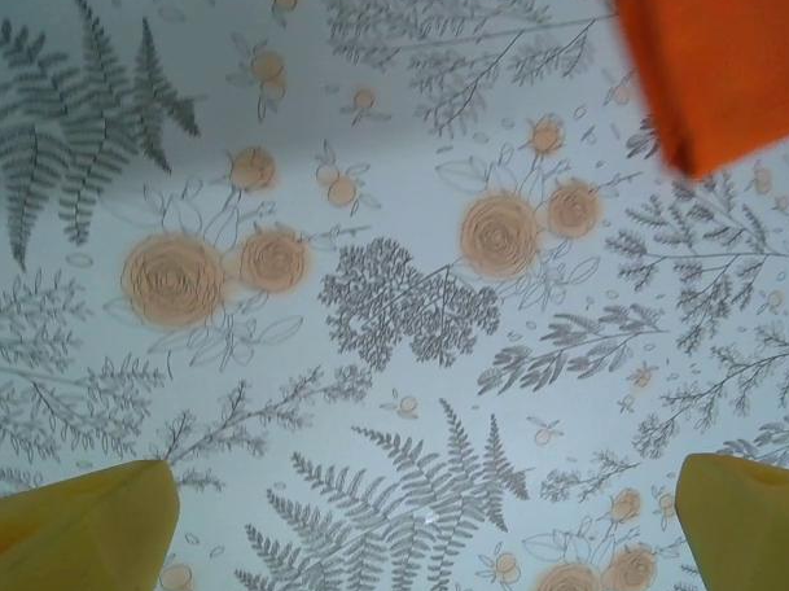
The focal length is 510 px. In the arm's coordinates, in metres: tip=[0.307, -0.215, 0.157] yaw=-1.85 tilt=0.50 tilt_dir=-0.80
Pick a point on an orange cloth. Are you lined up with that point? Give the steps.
Orange cloth: pixel (730, 55)
Going straight down, the gripper lands at: (343, 364)
Error right in the picture ≈ 0.189 m
Error up in the picture ≈ 0.146 m
Picture right, in the arm's axes = (cos(yaw), sin(yaw)) = (cos(-1.85), sin(-1.85)) = (-0.276, -0.961)
Picture up, in the arm's axes = (-sin(yaw), cos(yaw)) = (0.961, -0.276)
Move = error right · picture right + error up · picture up = 0.189 · (-0.276, -0.961) + 0.146 · (0.961, -0.276) = (0.088, -0.222) m
Goal = tip + move = (0.307, -0.215) + (0.088, -0.222) = (0.395, -0.437) m
Length of the move = √(0.088² + (-0.222)²) = 0.239 m
Lined up (within 0.02 m)? 0.239 ≥ 0.02, so no
